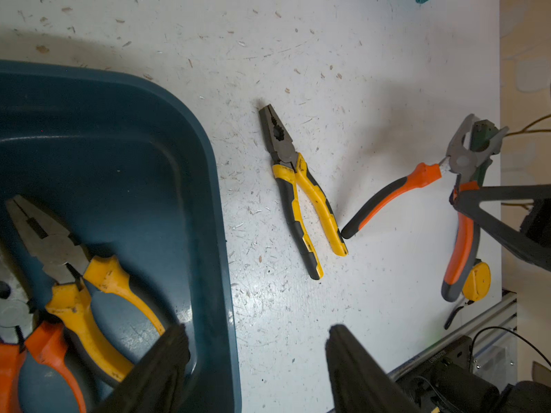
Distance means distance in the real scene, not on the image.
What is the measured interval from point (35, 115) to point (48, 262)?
8.7 cm

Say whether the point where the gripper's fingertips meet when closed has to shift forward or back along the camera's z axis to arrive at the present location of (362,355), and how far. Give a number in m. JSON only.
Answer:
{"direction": "back", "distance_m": 0.018}

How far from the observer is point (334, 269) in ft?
0.93

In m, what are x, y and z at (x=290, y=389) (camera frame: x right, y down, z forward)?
(0.016, 0.189, 0.257)

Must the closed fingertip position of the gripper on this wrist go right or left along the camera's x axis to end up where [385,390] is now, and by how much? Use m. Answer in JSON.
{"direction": "right", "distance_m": 0.036}

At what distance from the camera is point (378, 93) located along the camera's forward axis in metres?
0.31

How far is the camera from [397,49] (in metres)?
0.33

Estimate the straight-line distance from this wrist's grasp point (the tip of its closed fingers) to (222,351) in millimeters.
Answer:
87

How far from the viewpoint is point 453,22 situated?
0.39 m

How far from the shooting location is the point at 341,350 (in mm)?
84

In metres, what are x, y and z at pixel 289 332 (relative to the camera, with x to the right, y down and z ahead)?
(0.014, 0.129, 0.254)

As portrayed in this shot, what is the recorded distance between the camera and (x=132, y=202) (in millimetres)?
174

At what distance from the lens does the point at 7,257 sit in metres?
0.13

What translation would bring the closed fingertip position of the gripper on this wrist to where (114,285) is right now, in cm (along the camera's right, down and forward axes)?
(-10.6, 0.2, 5.9)

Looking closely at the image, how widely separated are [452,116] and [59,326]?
544 millimetres

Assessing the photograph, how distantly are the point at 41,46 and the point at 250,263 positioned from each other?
222 mm

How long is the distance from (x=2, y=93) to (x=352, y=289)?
13.32 inches

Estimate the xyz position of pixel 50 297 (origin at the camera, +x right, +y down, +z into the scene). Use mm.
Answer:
(-159, 60, 151)

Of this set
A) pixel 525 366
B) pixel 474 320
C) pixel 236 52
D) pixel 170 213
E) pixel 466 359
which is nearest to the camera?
pixel 170 213

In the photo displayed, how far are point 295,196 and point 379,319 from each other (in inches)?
8.49

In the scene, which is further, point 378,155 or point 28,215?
point 378,155

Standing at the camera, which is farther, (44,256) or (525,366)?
(525,366)

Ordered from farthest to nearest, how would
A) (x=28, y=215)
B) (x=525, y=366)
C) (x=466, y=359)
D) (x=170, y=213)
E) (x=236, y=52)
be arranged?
1. (x=525, y=366)
2. (x=466, y=359)
3. (x=236, y=52)
4. (x=170, y=213)
5. (x=28, y=215)

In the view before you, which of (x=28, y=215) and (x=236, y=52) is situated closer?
(x=28, y=215)

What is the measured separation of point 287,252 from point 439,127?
317 millimetres

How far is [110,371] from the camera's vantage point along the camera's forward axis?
15.6 centimetres

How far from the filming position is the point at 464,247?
222 millimetres
